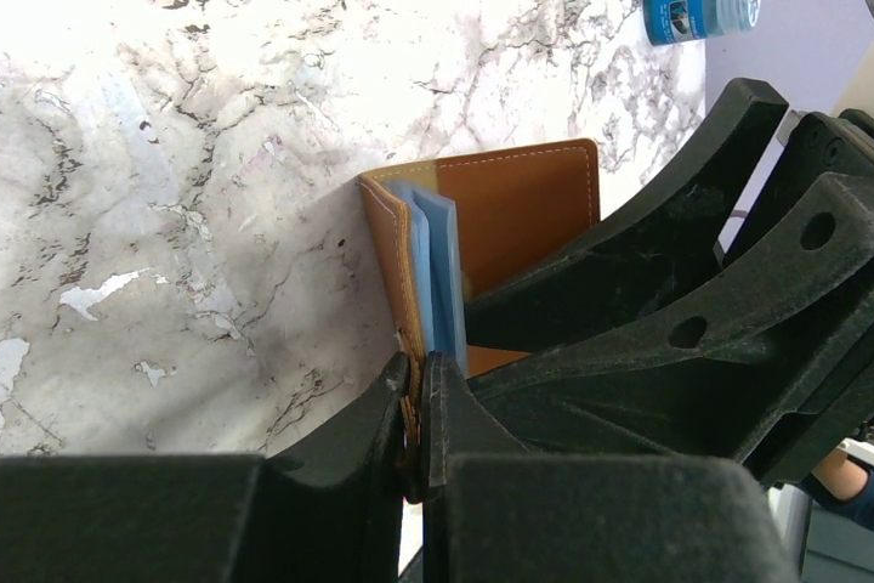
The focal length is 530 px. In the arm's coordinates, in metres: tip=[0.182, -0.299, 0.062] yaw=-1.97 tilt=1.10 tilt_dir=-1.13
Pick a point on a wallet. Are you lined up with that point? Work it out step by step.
Wallet: at (521, 191)
Spot straight below the gripper: (301, 338)
Error right in the image ≈ 0.058 m
Error up in the image ≈ 0.050 m
Image right, in the arm's axes = (cos(yaw), sin(yaw)) = (cos(-1.97), sin(-1.97)) = (-0.389, -0.921)
Image up, in the arm's axes = (-sin(yaw), cos(yaw)) = (0.921, -0.389)
Move = error right · image right + error up · image up = 0.058 · (-0.389, -0.921) + 0.050 · (0.921, -0.389) = (0.023, -0.073) m
Goal = tip + move = (0.182, -0.299) + (0.023, -0.073) = (0.205, -0.372) m
Distance to move = √(0.023² + (-0.073)²) = 0.077 m
Lined up (within 0.02 m)? 0.077 ≥ 0.02, so no
